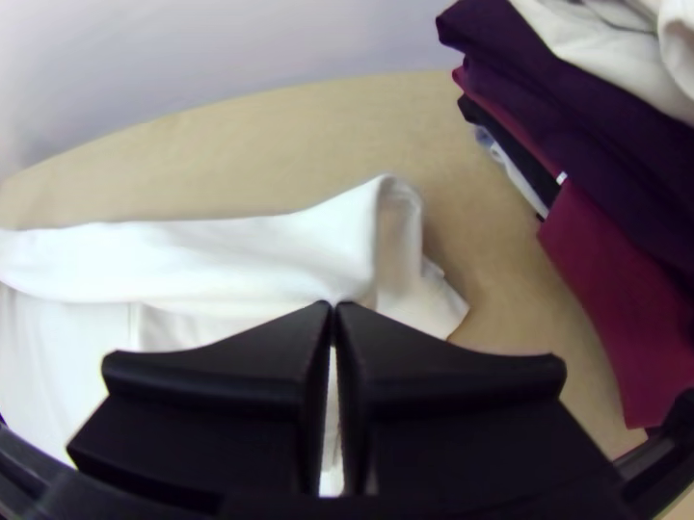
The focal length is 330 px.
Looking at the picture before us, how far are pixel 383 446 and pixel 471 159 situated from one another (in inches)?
8.13

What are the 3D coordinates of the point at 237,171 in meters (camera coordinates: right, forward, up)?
(-0.086, 0.243, 0.068)

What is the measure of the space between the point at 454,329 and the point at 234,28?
0.325 m

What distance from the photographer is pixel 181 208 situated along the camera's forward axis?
0.801ft

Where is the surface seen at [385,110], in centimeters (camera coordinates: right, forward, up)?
(3.0, 23.2, 11.3)

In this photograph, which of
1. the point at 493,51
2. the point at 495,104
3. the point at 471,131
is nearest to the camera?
the point at 493,51

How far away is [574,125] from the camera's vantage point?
99mm

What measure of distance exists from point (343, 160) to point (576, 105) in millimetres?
162

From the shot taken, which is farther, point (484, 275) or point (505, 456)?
point (484, 275)

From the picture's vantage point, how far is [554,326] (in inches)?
6.37

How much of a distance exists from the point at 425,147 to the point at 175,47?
0.286 m

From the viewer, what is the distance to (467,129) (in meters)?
0.212

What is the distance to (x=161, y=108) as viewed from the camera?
0.350 meters

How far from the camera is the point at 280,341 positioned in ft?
0.215

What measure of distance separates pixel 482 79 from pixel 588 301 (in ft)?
0.367

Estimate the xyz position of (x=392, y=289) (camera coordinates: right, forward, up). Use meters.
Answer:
(0.022, 0.159, -0.014)

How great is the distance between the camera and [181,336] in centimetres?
20.1

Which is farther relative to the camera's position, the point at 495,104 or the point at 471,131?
the point at 471,131

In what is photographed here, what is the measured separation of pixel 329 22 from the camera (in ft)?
0.830

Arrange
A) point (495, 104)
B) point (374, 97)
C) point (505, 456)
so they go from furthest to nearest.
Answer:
point (374, 97)
point (495, 104)
point (505, 456)

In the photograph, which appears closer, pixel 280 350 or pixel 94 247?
pixel 280 350

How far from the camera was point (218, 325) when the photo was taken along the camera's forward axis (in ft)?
0.644

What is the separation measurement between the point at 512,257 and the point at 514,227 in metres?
0.019
